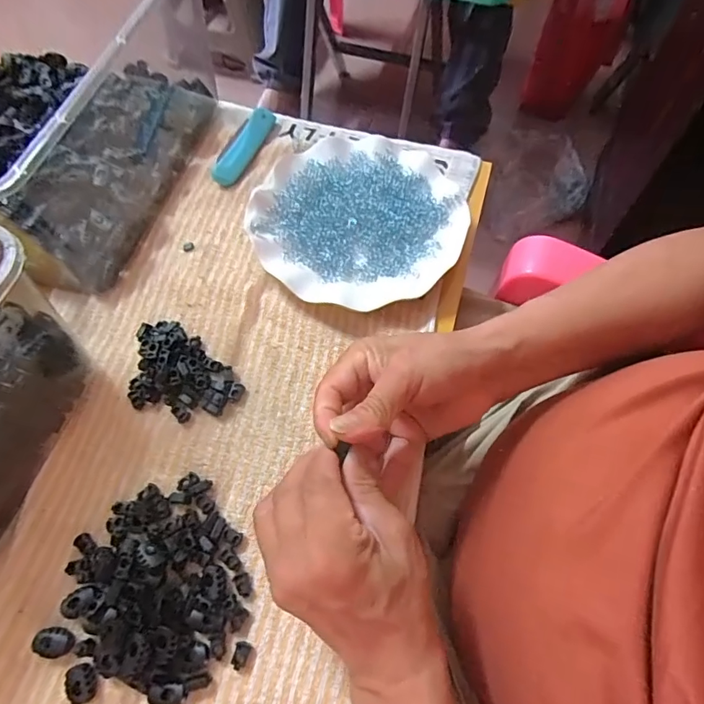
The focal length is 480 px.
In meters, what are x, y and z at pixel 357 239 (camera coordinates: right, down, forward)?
(0.005, -0.098, 0.425)

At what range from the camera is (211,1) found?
1.162 meters

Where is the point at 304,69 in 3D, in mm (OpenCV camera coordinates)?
(-103, -623, 1093)

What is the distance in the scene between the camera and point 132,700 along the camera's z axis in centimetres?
29.0

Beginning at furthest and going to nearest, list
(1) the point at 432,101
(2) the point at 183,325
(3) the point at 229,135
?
(1) the point at 432,101 > (3) the point at 229,135 > (2) the point at 183,325

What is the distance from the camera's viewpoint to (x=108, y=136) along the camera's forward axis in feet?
1.541

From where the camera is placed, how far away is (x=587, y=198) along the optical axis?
106.7 cm

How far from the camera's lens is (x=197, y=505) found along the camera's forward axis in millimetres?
340

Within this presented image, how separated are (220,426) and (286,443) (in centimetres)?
5.2

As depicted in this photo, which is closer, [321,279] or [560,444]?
[560,444]

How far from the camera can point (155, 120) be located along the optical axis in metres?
0.484

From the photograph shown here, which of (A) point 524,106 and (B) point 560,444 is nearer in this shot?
(B) point 560,444

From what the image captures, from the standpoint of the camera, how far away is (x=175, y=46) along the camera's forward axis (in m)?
1.268

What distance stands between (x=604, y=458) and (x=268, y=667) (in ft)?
0.808

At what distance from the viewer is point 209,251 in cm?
44.0

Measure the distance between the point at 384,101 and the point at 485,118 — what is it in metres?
0.361

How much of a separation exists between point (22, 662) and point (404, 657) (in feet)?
0.800

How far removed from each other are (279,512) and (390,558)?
0.215 feet

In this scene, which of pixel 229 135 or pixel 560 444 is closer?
pixel 560 444

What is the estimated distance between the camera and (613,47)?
116.6cm

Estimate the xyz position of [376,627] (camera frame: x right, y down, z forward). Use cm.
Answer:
(1.2, 13.8, 23.5)

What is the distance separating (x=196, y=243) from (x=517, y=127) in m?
1.003

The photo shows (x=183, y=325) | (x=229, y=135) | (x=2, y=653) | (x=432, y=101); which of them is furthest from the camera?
(x=432, y=101)
